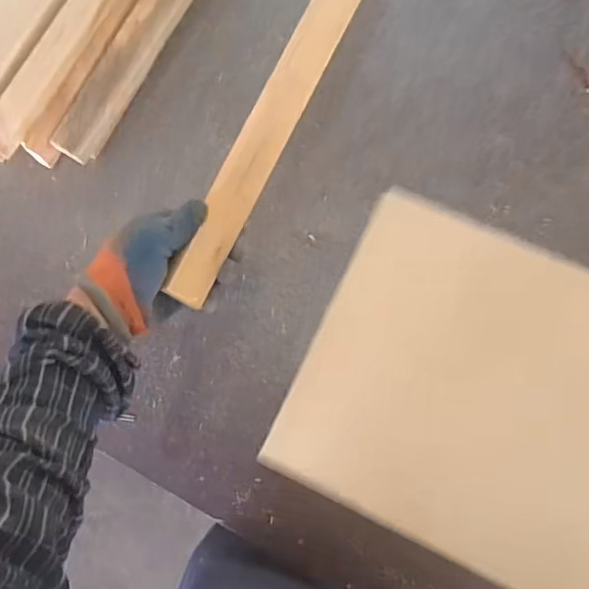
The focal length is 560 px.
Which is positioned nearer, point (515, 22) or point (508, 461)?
point (508, 461)

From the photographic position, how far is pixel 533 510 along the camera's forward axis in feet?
1.383

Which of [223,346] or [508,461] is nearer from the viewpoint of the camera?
[508,461]

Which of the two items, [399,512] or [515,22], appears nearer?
[399,512]

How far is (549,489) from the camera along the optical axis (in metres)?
0.421

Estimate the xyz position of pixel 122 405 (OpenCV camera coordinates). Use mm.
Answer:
(-148, 95, 464)

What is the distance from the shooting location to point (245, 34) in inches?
25.05

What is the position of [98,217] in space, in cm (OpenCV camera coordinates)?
(-21.5, -8.3, 60.8)

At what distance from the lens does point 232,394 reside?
0.583 meters

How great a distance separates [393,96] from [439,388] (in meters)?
0.337

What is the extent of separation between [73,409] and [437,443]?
27.4 cm

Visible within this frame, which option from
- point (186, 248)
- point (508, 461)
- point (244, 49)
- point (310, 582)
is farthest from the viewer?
point (244, 49)

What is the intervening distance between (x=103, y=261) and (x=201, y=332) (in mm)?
163

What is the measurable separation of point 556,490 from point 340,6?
0.453 metres

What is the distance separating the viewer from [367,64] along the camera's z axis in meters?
0.627

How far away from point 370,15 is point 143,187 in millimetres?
301

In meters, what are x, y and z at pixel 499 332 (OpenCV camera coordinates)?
(0.145, 0.029, 0.419)

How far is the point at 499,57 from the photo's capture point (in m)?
0.630

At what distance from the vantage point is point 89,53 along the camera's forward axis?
0.594 metres

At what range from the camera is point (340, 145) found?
616mm

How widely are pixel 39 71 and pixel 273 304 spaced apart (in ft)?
1.112

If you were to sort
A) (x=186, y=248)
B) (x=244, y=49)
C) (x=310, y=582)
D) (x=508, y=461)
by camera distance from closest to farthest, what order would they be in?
1. (x=508, y=461)
2. (x=186, y=248)
3. (x=310, y=582)
4. (x=244, y=49)

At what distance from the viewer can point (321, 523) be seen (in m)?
0.566
